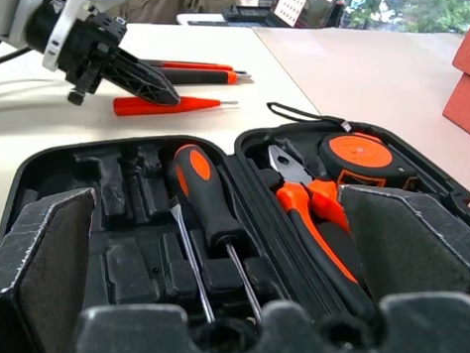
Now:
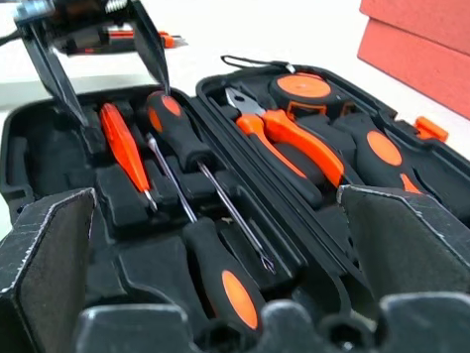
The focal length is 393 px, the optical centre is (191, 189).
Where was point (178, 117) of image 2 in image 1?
[207, 182]
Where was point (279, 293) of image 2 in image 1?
out of view
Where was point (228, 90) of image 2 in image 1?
[271, 148]
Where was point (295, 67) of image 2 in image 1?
[352, 125]
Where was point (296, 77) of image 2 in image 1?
[352, 139]
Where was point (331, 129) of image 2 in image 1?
hidden
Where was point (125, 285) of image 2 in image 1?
out of view
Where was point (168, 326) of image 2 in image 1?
on the gripper
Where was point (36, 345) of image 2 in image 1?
on the gripper
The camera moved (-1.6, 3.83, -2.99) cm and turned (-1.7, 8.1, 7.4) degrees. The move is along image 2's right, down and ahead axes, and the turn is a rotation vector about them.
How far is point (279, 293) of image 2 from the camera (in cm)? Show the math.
Same point in image 1: out of view, so can't triangulate
Depth by eye ≈ 20.1 cm
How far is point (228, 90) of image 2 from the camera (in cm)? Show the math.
Same point in image 1: (271, 148)
Lens distortion: small
Without the rotation = (271, 148) rotated by (1.7, -8.1, -7.4) degrees = (208, 131)
Disparity in y = 131 - 90 = 41 px
Pixels from centre = 131 - 189 = -58 px
Depth = (focal length · move down - pixels from centre · move ahead) / disparity = (393 · 3.83 - (-58) · (-2.99)) / 41 = (1505.19 - 173.42) / 41 = 1331.77 / 41 = 32.5 cm
